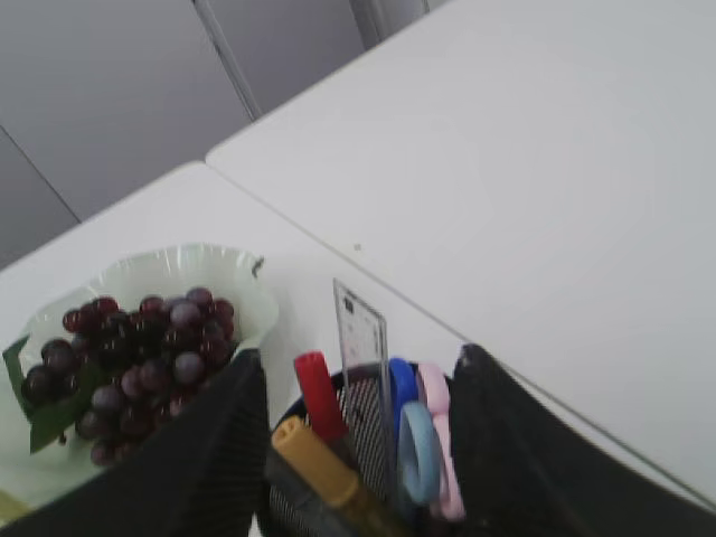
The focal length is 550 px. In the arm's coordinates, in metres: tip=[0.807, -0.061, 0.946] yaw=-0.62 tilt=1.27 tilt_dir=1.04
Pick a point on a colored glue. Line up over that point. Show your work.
Colored glue: pixel (421, 453)
Spot straight below the gripper: (414, 485)
Error right in the image ≈ 0.003 m
Error up in the image ≈ 0.006 m
Image right, in the arm's axes = (cos(yaw), sin(yaw)) = (cos(-0.62), sin(-0.62)) = (0.814, -0.581)
Image up, in the arm's axes = (-sin(yaw), cos(yaw)) = (0.581, 0.814)
Move = error right · image right + error up · image up = 0.003 · (0.814, -0.581) + 0.006 · (0.581, 0.814) = (0.006, 0.003) m
New position = tip + move = (0.807, -0.061) + (0.006, 0.003) = (0.813, -0.058) m
Length of the move = √(0.006² + 0.003²) = 0.007 m
Lined up before the move (within 0.02 m)? 0.007 < 0.02, so yes
